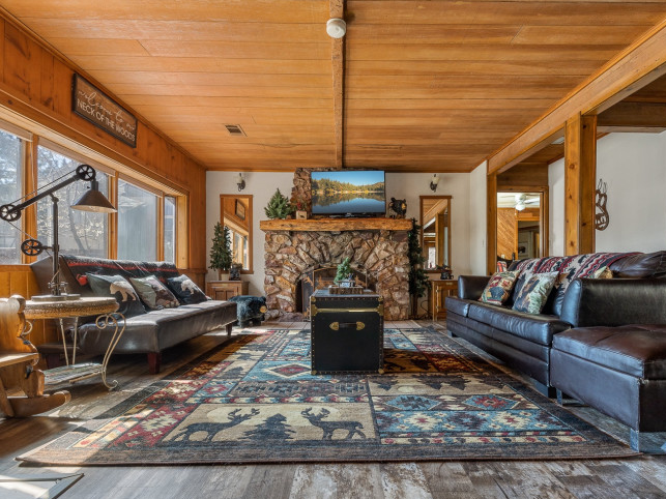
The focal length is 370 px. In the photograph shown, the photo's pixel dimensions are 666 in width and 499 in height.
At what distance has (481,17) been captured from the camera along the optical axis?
233 cm

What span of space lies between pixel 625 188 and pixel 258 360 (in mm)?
4759

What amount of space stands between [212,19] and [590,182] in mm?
3295

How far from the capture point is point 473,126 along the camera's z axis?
4.18 m

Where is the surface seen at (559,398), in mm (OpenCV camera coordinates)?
(1274, 834, 2027)

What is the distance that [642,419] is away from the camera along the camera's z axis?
139 cm

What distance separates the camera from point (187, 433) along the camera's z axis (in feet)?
5.55

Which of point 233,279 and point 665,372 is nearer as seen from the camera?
point 665,372

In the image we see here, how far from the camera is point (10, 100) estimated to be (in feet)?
8.21

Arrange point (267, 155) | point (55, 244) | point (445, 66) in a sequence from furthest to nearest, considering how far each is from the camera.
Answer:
point (267, 155), point (445, 66), point (55, 244)

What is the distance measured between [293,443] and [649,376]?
1.44m

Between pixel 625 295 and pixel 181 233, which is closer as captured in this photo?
pixel 625 295

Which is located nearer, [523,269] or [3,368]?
[3,368]

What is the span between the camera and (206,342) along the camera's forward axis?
390 cm

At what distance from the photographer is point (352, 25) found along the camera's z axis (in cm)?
244

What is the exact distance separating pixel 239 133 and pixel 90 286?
242 cm

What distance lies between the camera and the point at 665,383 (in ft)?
4.53

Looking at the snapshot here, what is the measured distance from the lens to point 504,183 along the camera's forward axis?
20.6 feet

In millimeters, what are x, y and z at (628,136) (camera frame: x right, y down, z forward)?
(3616, -1386, 4407)

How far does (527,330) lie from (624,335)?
65cm

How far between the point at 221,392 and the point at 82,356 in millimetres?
1254

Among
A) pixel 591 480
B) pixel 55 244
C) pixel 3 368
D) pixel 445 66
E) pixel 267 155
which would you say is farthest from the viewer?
pixel 267 155

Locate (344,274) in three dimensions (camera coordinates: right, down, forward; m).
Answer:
(0.11, 0.23, 3.39)
